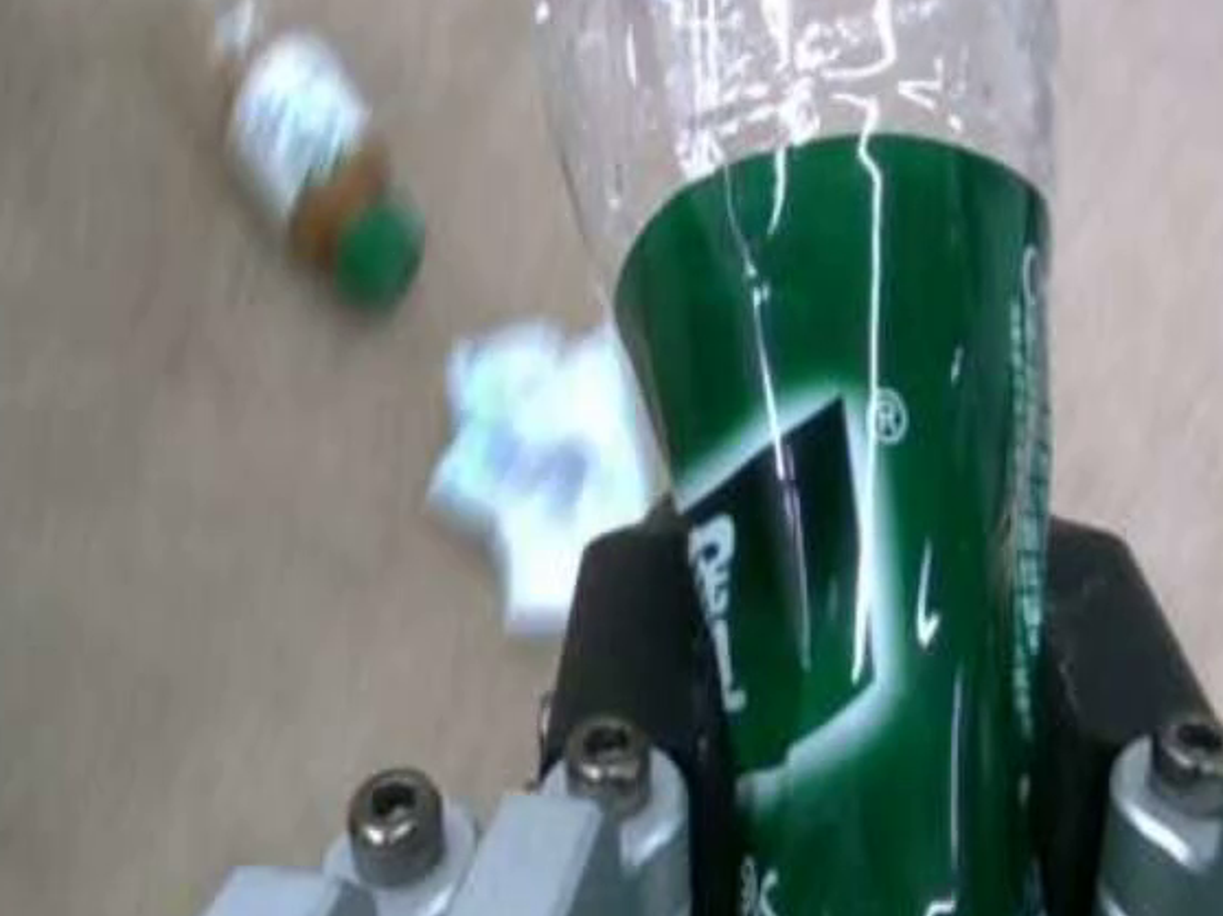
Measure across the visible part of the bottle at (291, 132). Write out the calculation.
Real span ≈ 6.2 cm
Opposite edges: (233, 166), (359, 94)
Apparent span = √((359 − 233)² + (166 − 94)²) = 145 px
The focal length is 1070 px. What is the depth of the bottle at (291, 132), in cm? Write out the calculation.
Depth = focal length × real span ÷ apparent span = 1070 × 6.2 ÷ 145 = 45.8 cm
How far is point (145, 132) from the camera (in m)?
0.480
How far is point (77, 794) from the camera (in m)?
0.374
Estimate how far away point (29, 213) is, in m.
0.444
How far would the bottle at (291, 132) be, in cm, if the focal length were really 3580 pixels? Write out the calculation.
Depth = focal length × real span ÷ apparent span = 3580 × 6.2 ÷ 145 = 153.1 cm
